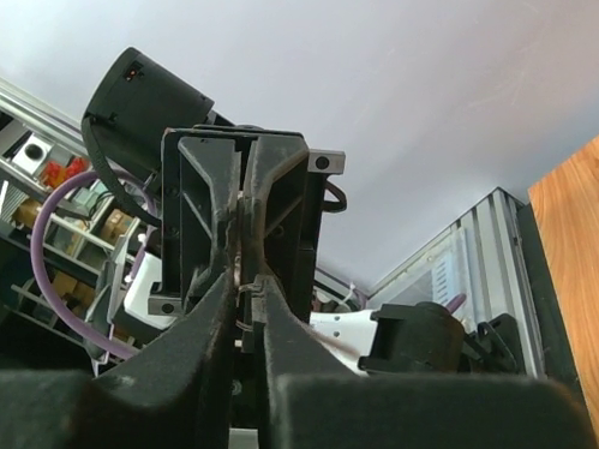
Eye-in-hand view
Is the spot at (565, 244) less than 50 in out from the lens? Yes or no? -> Yes
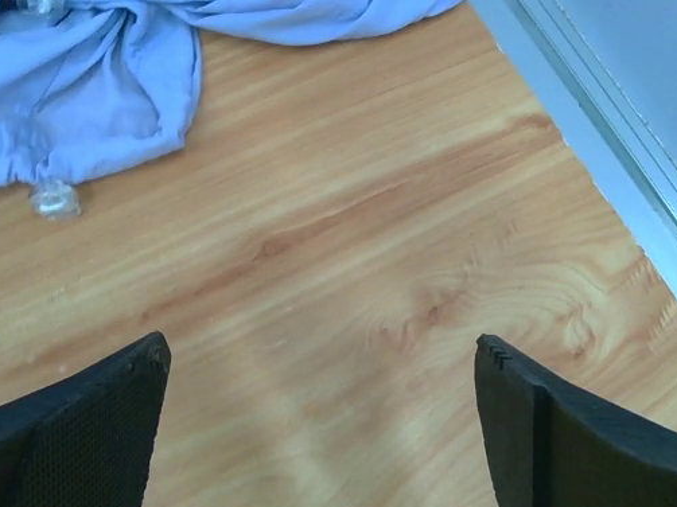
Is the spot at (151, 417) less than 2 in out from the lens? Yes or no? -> No
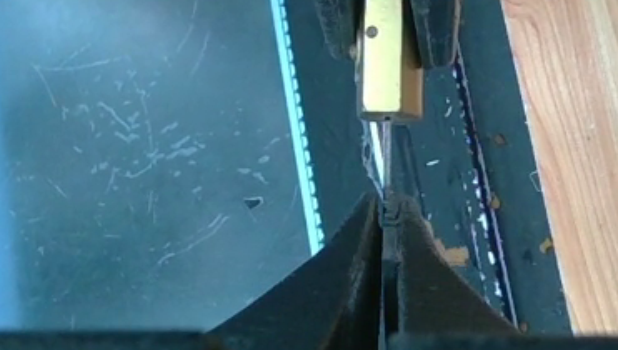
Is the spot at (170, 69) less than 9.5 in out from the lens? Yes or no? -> No
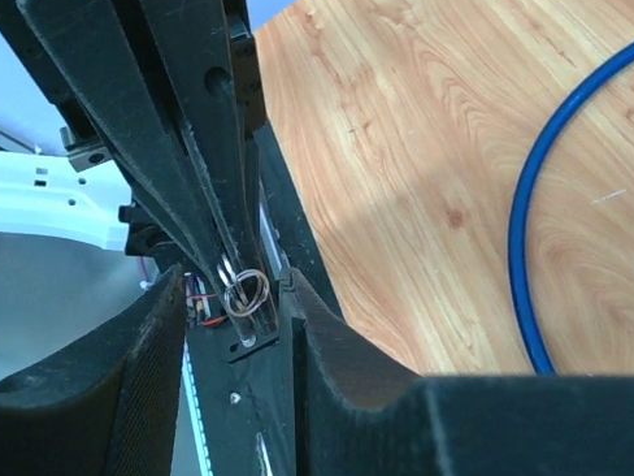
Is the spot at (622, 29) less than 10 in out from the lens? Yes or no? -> No
